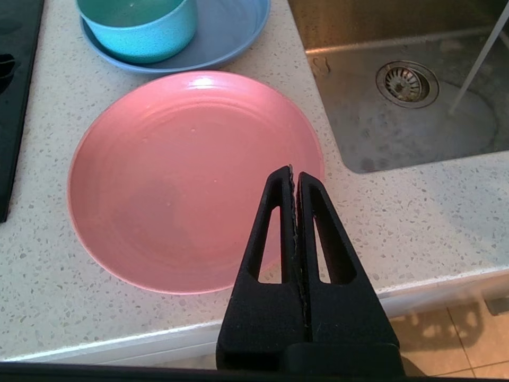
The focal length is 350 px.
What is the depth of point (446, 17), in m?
0.670
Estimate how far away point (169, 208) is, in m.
0.289
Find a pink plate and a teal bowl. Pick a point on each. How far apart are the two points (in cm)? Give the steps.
Pink plate: pixel (184, 146), depth ≈ 31.4 cm
Teal bowl: pixel (142, 28), depth ≈ 31.2 cm
Difference across the image ≈ 11.4 cm
Depth difference = 31.4 − 31.2 = 0.2 cm
Distance = √(difference across the image² + depth difference²) = √(11.4² + 0.2²) = 11.4 cm
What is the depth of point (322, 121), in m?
0.337
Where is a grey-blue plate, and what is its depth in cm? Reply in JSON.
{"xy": [231, 19], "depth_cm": 39.5}
